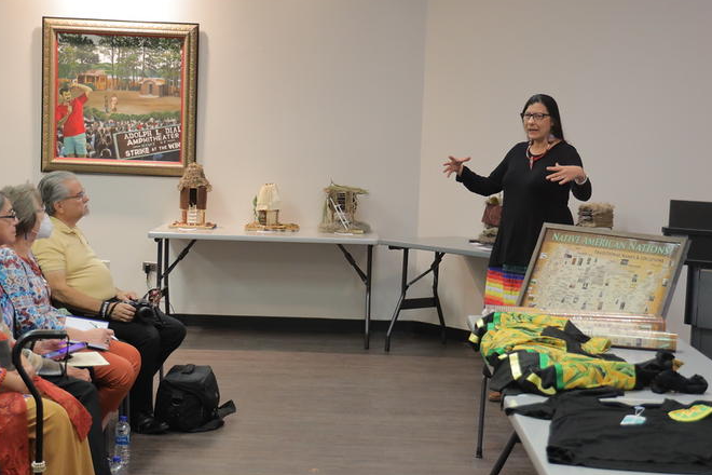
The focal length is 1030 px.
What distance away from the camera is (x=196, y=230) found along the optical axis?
7456mm

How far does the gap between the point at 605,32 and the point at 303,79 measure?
2.26 meters

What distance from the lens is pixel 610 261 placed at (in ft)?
13.1

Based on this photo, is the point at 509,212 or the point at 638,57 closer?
the point at 509,212

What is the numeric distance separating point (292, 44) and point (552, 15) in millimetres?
1958

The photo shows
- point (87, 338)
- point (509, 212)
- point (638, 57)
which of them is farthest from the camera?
point (638, 57)

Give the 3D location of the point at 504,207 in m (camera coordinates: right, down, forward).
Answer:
(0.76, -0.15, 5.24)

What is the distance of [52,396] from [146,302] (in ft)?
5.22

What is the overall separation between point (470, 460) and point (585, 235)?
1.29m

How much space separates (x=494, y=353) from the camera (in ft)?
10.5

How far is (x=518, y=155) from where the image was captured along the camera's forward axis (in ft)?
17.2

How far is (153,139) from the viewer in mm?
7895

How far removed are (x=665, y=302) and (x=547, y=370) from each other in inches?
41.4

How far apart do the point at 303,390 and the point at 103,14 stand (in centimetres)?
350

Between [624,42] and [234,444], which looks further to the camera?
[624,42]

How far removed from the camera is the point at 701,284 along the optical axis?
4276 mm

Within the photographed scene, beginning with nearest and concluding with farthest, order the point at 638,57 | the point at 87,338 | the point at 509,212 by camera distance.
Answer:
1. the point at 87,338
2. the point at 509,212
3. the point at 638,57

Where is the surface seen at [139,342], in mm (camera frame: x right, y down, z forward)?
(-1031, 502, 4930)

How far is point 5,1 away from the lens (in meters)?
7.79

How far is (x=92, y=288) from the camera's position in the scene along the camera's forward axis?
496cm

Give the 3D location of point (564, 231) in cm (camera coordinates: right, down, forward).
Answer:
(86, -2, 422)

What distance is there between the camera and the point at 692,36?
6930 mm

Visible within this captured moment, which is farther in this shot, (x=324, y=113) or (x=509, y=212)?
(x=324, y=113)
